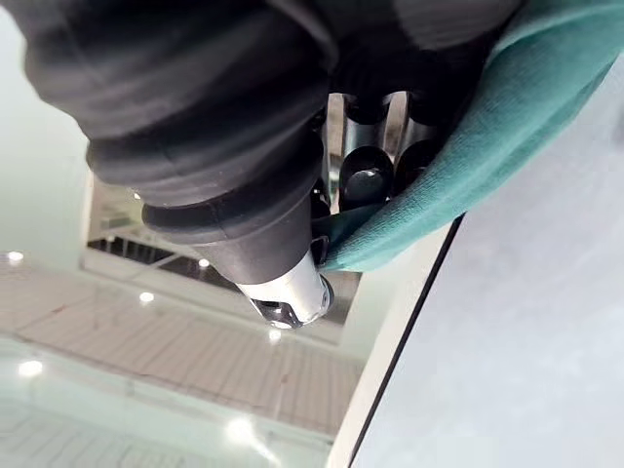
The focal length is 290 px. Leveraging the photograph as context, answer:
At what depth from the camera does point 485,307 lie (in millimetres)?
365

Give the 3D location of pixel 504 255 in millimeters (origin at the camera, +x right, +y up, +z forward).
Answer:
(237, -13, 348)

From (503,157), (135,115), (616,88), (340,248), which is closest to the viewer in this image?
(135,115)

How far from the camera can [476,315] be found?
0.368m

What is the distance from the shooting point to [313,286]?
96mm

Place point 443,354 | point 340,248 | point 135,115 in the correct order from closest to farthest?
point 135,115 → point 340,248 → point 443,354

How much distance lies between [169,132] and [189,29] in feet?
0.048

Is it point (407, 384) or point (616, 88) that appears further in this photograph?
point (407, 384)

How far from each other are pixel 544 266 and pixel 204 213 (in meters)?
0.425

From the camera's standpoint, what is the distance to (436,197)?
0.073m

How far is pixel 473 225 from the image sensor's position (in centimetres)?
33.8

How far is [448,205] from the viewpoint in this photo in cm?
7.7

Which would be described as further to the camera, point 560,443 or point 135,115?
point 560,443

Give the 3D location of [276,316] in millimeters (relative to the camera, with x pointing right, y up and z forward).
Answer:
(-10, -25, 103)

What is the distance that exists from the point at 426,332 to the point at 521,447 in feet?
0.816

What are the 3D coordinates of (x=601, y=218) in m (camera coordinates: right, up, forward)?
(0.342, 0.030, 0.334)

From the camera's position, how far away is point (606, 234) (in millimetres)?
338

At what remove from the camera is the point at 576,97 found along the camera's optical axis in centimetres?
6.5

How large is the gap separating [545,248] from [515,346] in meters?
0.133

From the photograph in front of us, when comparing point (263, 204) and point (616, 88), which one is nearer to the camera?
point (263, 204)

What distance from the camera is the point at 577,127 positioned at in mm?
292

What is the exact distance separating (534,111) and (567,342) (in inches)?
18.13
